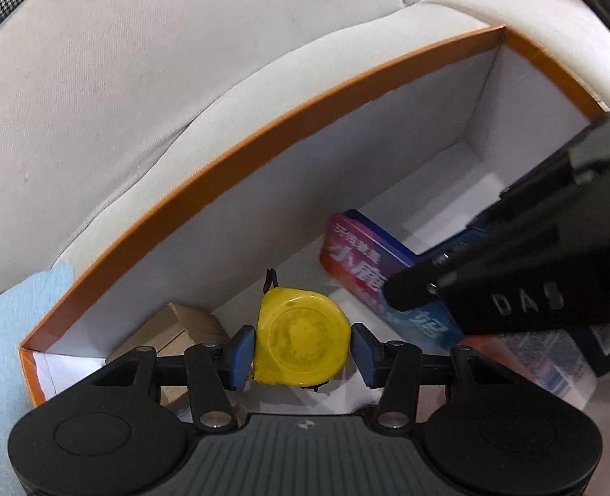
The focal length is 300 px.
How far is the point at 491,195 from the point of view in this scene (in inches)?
7.16

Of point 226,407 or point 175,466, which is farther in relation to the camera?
point 226,407

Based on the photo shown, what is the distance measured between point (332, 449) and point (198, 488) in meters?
0.028

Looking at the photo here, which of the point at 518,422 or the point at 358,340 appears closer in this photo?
the point at 518,422

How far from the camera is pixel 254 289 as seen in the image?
198 millimetres

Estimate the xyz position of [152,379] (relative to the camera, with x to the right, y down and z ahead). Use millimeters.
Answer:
(-47, 39, 77)

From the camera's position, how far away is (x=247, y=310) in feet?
0.635

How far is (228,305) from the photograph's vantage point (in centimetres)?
19.7

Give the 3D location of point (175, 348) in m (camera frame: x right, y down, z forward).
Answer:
(-0.069, 0.052, 0.141)

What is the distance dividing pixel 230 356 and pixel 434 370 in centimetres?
7.1

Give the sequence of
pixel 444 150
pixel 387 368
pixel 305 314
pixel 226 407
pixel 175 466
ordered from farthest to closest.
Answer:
pixel 444 150, pixel 305 314, pixel 387 368, pixel 226 407, pixel 175 466

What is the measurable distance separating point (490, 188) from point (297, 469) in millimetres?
211

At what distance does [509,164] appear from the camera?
167 millimetres

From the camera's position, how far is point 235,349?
10.3cm

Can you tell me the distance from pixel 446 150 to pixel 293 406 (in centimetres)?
20.9

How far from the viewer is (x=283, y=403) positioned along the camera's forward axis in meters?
0.173

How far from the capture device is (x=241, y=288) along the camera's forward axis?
195mm
